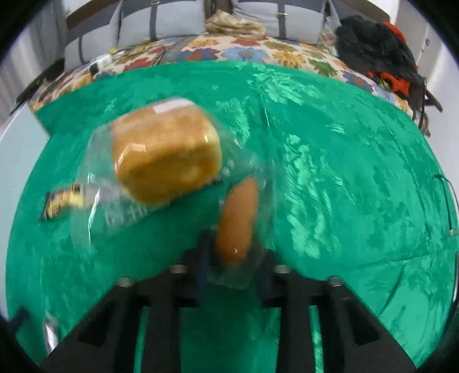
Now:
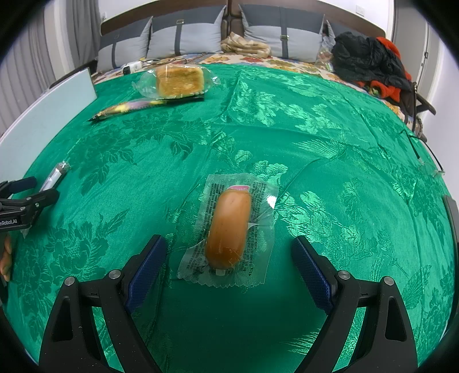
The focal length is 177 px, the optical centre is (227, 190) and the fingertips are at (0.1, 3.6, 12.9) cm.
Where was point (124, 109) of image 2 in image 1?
[82, 204]
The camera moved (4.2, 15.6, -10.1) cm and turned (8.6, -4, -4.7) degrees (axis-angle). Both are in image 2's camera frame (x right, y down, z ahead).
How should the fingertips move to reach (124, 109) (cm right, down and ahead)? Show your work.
Same point in image 1: (82, 204)
Lens distortion: too large to triangulate
Estimated depth ≈ 23.8 cm
Right of the camera ≈ -17.4 cm
Down from the camera ≈ -13.6 cm
From the fingertips = (right, down, depth) − fingertips = (-17.4, -13.6, 23.8) − (0.1, 3.6, 12.9) = (-17.5, -17.2, 10.9) cm
Between the fingers? no
